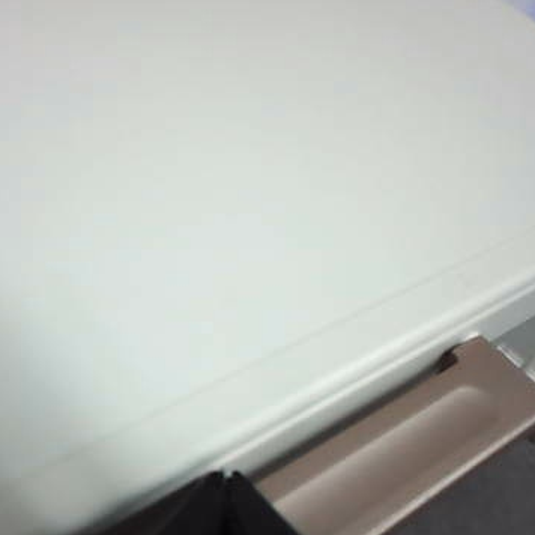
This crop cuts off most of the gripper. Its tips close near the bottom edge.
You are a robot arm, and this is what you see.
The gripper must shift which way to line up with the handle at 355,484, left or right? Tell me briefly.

Right, no doubt.

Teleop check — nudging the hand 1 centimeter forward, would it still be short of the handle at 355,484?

Yes.

